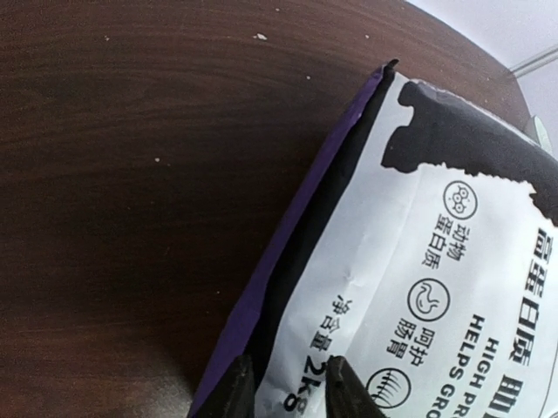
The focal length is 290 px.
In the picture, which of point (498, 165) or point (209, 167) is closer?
point (498, 165)

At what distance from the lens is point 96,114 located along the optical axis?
155 mm

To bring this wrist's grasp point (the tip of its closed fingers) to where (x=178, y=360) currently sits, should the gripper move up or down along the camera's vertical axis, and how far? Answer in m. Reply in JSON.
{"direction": "down", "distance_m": 0.033}

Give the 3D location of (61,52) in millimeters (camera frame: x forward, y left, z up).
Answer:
(147, 164, 120)

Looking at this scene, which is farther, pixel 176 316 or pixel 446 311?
pixel 176 316

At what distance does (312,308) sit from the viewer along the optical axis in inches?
3.80

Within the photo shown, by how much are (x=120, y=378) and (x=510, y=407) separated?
7.87 inches

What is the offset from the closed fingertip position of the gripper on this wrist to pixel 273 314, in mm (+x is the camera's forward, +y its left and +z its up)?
(4, 6, 19)

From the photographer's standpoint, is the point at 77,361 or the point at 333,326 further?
the point at 77,361

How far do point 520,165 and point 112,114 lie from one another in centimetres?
24.1

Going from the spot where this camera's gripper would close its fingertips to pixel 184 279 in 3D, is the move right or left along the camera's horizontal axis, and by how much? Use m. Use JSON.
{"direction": "left", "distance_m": 0.062}

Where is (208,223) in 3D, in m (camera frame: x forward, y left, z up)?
(0.177, 0.048, -0.004)

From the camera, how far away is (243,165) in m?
0.193

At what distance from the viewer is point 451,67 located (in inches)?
14.23

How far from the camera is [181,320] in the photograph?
0.159 meters

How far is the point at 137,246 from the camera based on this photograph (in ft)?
0.512

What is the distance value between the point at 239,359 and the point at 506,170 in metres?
0.144

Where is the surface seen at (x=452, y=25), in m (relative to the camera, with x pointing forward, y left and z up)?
(0.430, -0.327, 0.378)

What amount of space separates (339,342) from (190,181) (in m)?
0.132

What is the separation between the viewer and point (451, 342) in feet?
0.297

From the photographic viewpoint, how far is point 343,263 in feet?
0.335

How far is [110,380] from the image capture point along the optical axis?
0.133 meters

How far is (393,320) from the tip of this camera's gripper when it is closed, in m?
0.041

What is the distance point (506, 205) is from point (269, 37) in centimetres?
22.2

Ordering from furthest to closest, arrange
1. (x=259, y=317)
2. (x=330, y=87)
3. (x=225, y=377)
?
(x=330, y=87) → (x=259, y=317) → (x=225, y=377)

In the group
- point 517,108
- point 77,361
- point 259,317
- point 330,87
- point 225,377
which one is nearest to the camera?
point 225,377

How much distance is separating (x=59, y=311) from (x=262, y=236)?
13.7 cm
